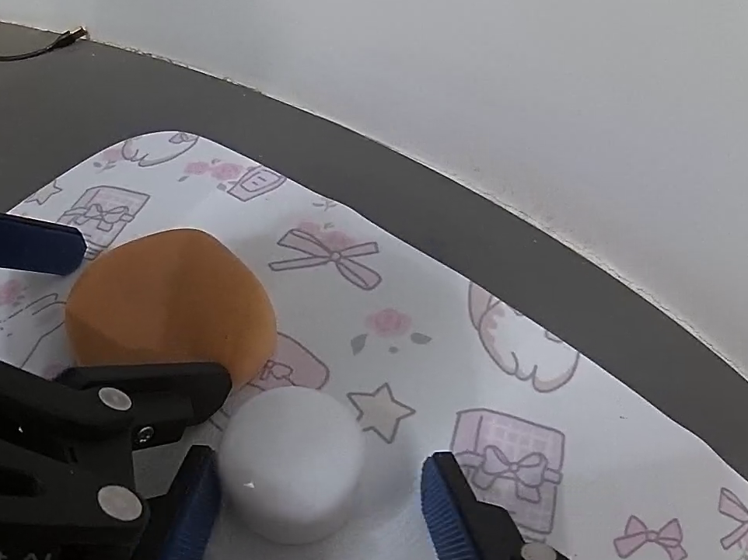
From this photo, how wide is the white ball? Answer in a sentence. The physical width of the white ball comes out to 1.3 in.
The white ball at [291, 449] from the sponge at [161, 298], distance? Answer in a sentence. Between the white ball at [291, 449] and the sponge at [161, 298], the distance is 2.4 in.
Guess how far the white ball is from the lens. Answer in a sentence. The image puts the white ball at a depth of 4.3 in.
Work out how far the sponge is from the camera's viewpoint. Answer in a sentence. The scene depth at the sponge is 5.4 in.
